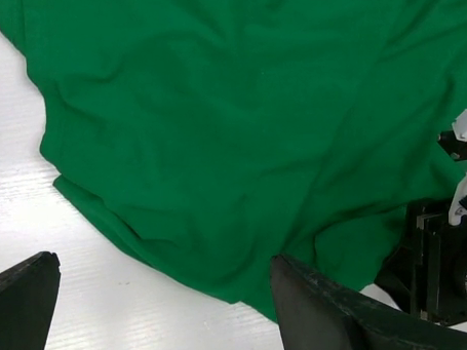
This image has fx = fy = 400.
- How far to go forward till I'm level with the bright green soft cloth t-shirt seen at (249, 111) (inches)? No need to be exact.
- 9 inches
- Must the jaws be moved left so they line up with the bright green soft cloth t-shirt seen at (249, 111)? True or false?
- False
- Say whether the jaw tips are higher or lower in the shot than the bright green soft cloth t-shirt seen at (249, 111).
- Lower
